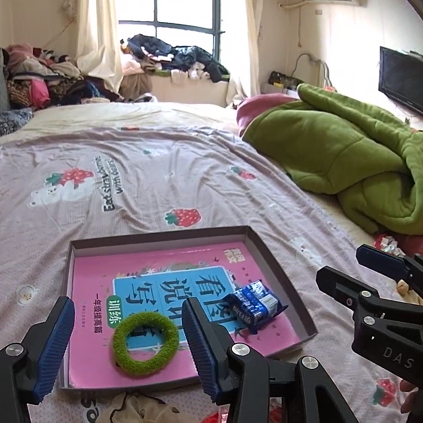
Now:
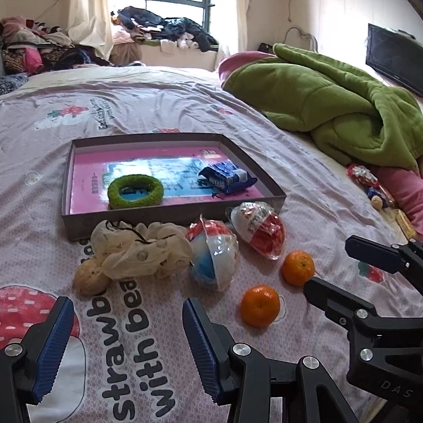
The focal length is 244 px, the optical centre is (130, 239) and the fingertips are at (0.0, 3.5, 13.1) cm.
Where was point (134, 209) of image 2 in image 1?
[143, 384]
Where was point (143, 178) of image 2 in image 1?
[156, 320]
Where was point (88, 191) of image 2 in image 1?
[90, 329]
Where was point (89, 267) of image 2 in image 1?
out of view
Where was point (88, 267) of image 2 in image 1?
out of view
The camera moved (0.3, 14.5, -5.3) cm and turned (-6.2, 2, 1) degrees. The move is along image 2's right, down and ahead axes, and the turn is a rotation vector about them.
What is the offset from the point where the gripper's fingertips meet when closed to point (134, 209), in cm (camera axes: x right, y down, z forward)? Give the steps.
Match in image 1: (143, 384)
Lens distortion: too large to triangulate
Depth ~ 26.5 cm
Right of the camera = (x - centre x) * depth / focal length = (134 - 130) * 26.5 / 244 = 0.4 cm
Down from the camera = (y - centre y) * depth / focal length = (209 - 239) * 26.5 / 244 = -3.3 cm
From the fingertips = (right, down, depth) - fingertips = (0.4, -3.3, 26.5) - (0.0, 3.5, 13.1) = (0.4, -6.8, 13.4) cm
Is that point where the fingertips would close? no
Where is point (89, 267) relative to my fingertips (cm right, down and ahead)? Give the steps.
Match in image 1: out of view, so can't triangulate
Depth ~ 21.7 cm
Right of the camera = (x - centre x) * depth / focal length = (89 - 130) * 21.7 / 244 = -3.6 cm
Down from the camera = (y - centre y) * depth / focal length = (267 - 239) * 21.7 / 244 = 2.5 cm
From the fingertips = (right, down, depth) - fingertips = (-3.6, 2.5, 21.7) - (0.0, 3.5, 13.1) = (-3.6, -1.0, 8.6) cm
Is that point where the fingertips would close? no
